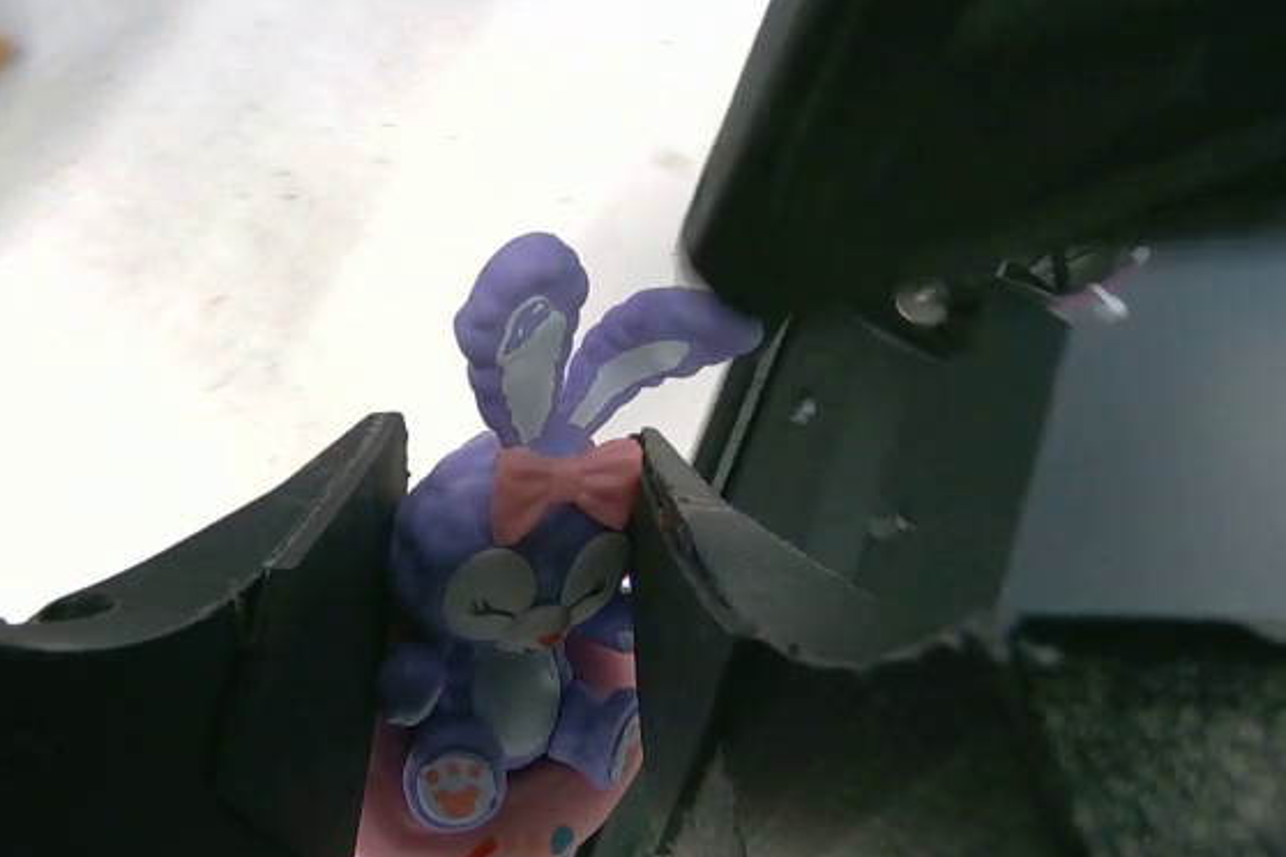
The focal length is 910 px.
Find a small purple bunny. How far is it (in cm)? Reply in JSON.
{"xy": [510, 549], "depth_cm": 11.9}
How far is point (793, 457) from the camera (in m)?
0.39
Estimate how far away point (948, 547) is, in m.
0.40
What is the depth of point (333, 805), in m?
0.10
